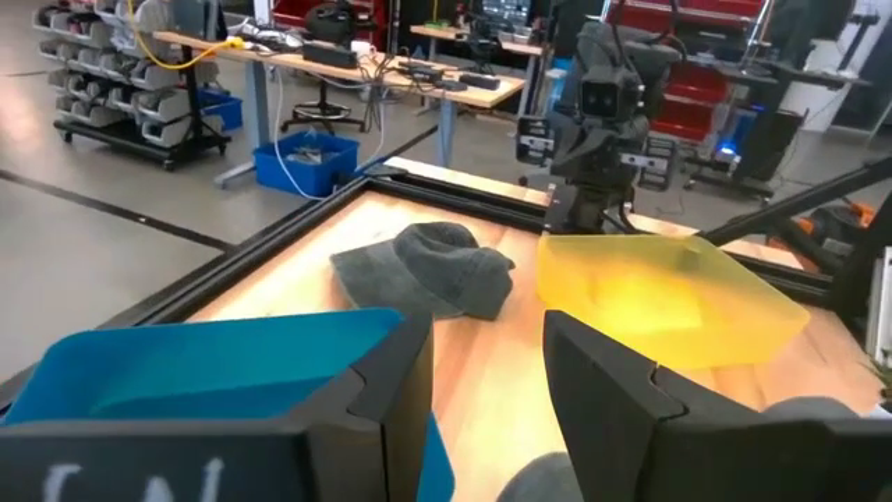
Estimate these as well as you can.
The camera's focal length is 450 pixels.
Query: If grasping right here misses the grey cap @ (423, 272), was the gripper too far to the left or right in the camera view?
Result: Right.
Query: Should someone who says the grey cap @ (423, 272) appears left of the gripper in the wrist camera view be corrected?
Result: No.
